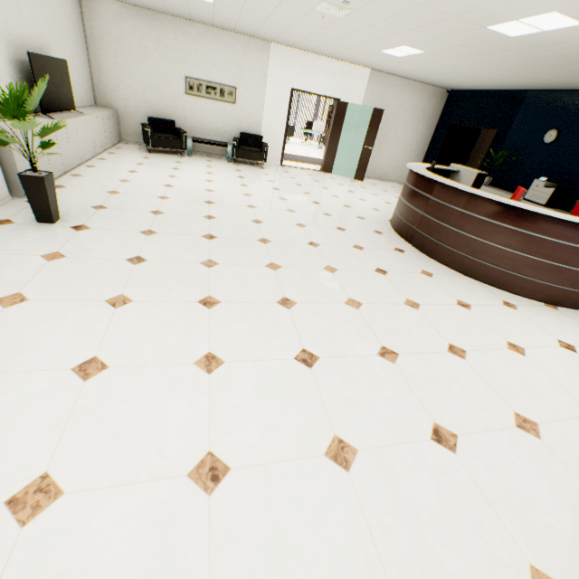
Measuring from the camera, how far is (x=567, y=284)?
3.81m

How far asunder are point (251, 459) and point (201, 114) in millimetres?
9186

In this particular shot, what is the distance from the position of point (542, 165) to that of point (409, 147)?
4.31 metres

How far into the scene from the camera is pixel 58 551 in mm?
1163

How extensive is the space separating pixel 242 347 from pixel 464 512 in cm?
167

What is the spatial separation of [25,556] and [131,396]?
2.47 ft

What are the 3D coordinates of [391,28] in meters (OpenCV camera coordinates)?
(1.66, -4.25, 4.71)

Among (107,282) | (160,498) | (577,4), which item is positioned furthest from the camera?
(577,4)

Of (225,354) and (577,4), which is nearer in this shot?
(225,354)

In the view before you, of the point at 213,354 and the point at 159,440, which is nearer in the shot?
the point at 159,440

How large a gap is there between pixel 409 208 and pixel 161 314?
178 inches

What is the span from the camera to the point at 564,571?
1.41 meters

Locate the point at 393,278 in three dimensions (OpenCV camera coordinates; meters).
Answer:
(1.37, -0.15, 3.83)

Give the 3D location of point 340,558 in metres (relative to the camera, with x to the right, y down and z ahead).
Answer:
(0.23, 1.21, 1.30)

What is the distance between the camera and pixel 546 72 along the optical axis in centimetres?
536

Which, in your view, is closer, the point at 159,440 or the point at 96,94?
the point at 159,440

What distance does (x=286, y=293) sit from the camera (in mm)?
3061

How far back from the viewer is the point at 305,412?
6.23 feet

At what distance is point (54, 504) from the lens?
4.21 ft

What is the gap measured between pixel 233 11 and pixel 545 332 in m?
7.45

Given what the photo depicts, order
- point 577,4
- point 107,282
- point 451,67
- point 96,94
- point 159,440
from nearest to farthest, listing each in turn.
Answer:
point 159,440 < point 107,282 < point 577,4 < point 451,67 < point 96,94

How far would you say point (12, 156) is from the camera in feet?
12.0

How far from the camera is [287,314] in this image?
276 centimetres
